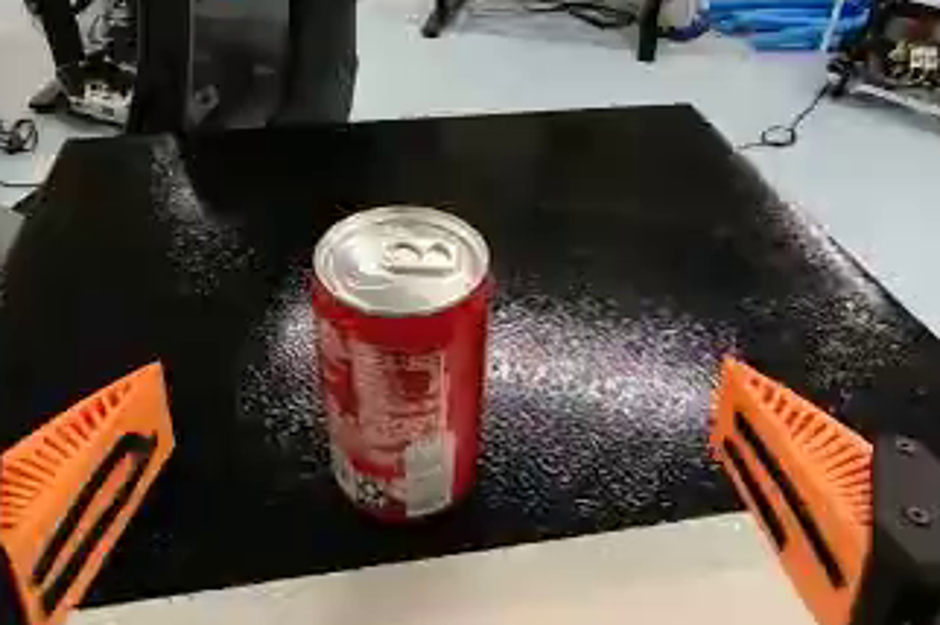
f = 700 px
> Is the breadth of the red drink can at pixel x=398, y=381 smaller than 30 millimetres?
no
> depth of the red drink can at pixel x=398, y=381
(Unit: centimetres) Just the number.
22.0
